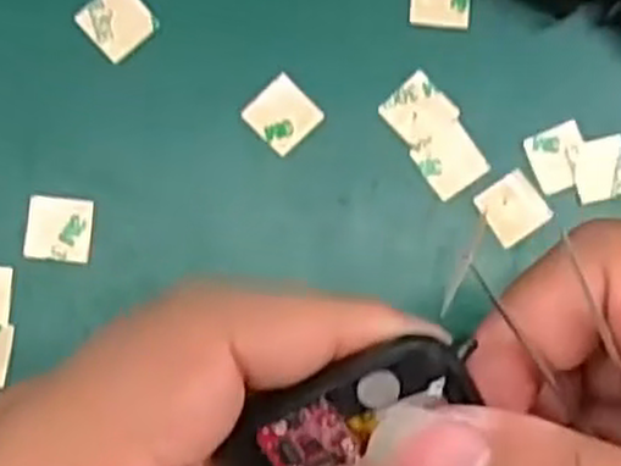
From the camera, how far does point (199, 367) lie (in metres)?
0.147

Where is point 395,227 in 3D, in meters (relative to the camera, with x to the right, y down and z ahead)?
(0.022, -0.001, 0.244)

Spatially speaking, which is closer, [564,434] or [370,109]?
[564,434]

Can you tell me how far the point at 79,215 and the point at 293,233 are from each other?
5.2 cm

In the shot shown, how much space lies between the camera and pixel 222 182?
241 millimetres

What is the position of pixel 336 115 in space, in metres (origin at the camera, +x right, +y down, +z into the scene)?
(0.007, -0.029, 0.246)

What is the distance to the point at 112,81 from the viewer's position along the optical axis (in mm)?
243

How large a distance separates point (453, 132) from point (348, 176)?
2.9cm

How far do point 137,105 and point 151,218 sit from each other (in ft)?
0.094

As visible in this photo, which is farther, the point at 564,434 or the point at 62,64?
the point at 62,64

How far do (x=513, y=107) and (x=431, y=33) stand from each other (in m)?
0.028

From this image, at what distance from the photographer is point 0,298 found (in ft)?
0.775

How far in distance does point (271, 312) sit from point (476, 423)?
0.038m

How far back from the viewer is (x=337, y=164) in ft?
0.803

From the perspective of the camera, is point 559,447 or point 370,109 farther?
point 370,109

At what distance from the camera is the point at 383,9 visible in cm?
25.0

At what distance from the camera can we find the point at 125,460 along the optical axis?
0.464ft

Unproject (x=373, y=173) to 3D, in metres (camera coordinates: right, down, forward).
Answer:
(0.016, -0.015, 0.245)

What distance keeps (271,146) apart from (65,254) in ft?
0.187

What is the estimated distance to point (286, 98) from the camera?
244 mm

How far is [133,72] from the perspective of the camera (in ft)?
0.802
